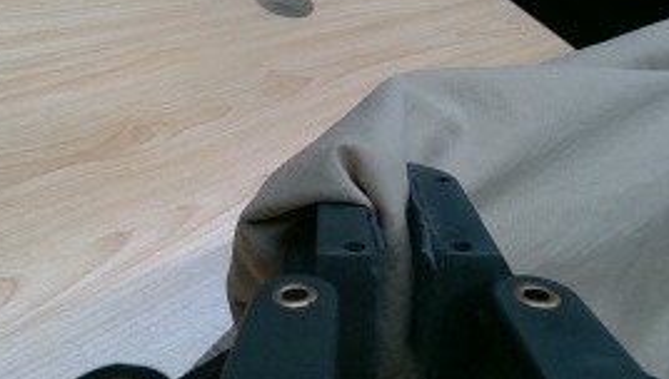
Prompt: Out of pixel (58, 325) and pixel (637, 190), which is closer in? Use a full sentence.
Response: When pixel (58, 325) and pixel (637, 190) are compared by distance to the camera, the closer is pixel (637, 190).

Prompt: Out of pixel (433, 280) and pixel (520, 258), which is closer in? Use a full sentence.
Response: When pixel (433, 280) and pixel (520, 258) are compared by distance to the camera, the closer is pixel (433, 280).

Prompt: Out of pixel (303, 28) and pixel (108, 357), which is closer in? Use a full sentence.
Response: When pixel (303, 28) and pixel (108, 357) are compared by distance to the camera, the closer is pixel (108, 357).

